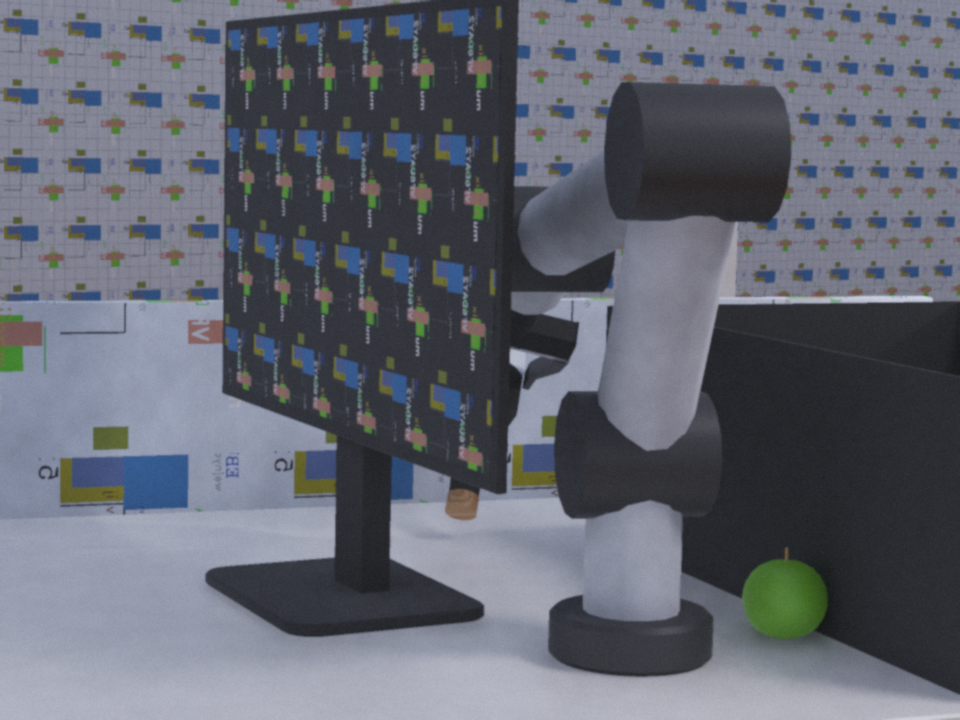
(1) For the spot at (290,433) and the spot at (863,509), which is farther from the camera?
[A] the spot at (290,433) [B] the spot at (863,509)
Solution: A
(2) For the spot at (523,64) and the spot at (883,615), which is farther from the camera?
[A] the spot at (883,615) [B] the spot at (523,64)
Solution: B
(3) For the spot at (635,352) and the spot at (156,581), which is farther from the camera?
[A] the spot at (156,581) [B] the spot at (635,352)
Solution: A
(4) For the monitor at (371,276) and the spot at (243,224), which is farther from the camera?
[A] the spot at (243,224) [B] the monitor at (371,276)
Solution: A
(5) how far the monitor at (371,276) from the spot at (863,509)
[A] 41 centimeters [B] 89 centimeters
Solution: A
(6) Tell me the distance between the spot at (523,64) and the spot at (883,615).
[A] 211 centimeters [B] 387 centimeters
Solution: B
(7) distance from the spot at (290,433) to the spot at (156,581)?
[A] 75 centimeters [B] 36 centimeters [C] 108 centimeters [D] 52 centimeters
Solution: B
